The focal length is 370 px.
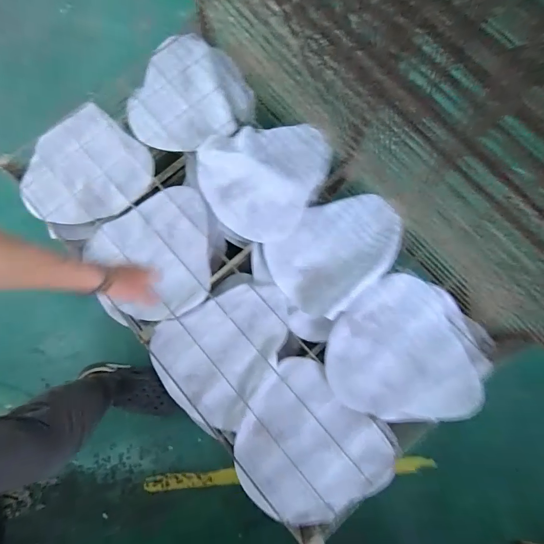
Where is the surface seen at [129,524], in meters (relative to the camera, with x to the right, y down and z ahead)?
(-0.397, 0.701, 1.024)

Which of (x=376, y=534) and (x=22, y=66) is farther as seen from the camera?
(x=22, y=66)

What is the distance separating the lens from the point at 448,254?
939mm

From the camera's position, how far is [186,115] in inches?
39.59

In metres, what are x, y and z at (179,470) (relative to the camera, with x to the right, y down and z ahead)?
(-0.260, 0.557, 1.035)

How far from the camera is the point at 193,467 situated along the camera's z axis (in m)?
1.03

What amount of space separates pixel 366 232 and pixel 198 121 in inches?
21.27

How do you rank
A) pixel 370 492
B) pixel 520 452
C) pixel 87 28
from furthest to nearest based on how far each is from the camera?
pixel 87 28
pixel 520 452
pixel 370 492

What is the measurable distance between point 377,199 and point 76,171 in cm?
78.9

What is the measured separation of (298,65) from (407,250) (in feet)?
2.25

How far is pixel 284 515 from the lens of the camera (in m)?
0.80

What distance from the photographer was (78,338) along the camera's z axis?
1.18 meters

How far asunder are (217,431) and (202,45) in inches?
41.69

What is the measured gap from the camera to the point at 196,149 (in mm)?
975

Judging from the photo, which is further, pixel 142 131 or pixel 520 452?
pixel 520 452

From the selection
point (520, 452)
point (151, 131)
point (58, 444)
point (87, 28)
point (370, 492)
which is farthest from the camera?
point (87, 28)

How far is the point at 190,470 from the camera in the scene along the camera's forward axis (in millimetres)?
1033

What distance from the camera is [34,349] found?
1.14 m

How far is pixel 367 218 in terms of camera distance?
0.94 metres

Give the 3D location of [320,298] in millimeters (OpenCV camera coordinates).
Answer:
(117, 63, 887)

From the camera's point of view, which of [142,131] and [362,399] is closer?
[362,399]

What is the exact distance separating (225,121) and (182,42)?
283 millimetres
